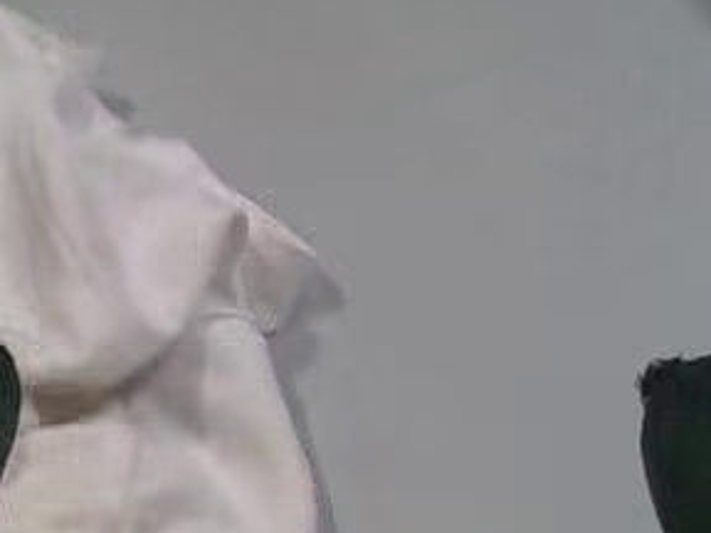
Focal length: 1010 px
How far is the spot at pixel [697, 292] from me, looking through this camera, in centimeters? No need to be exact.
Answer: The camera is 24 cm from the spot at pixel [697, 292].
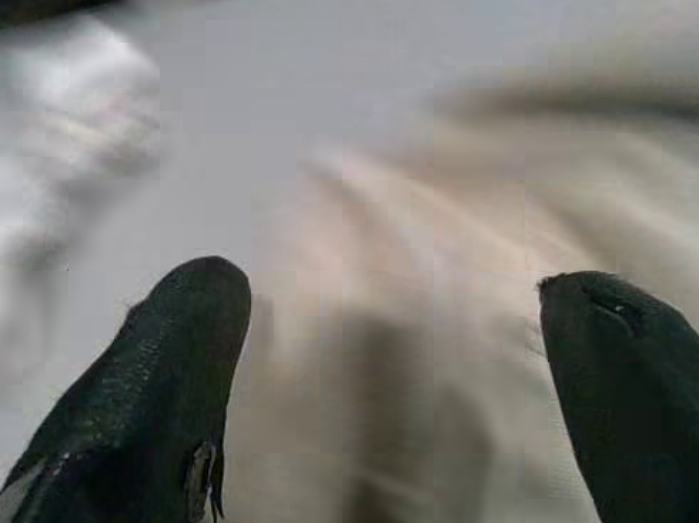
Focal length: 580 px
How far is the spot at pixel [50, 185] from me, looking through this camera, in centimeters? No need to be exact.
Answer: The camera is 29 cm from the spot at pixel [50, 185].
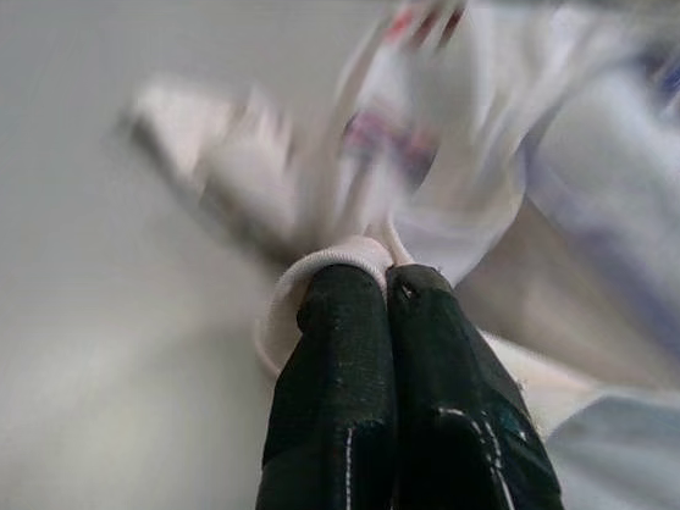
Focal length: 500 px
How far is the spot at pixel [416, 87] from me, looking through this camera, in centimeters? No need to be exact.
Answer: The camera is 24 cm from the spot at pixel [416, 87].
